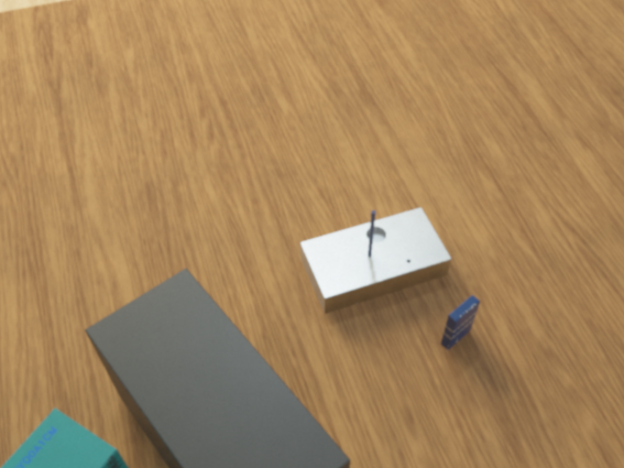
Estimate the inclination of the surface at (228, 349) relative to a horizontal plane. 0 deg
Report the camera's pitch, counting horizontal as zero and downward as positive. 52 deg
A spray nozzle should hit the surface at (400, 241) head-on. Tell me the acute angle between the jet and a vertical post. 0 deg
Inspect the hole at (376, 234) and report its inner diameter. 2.0 cm
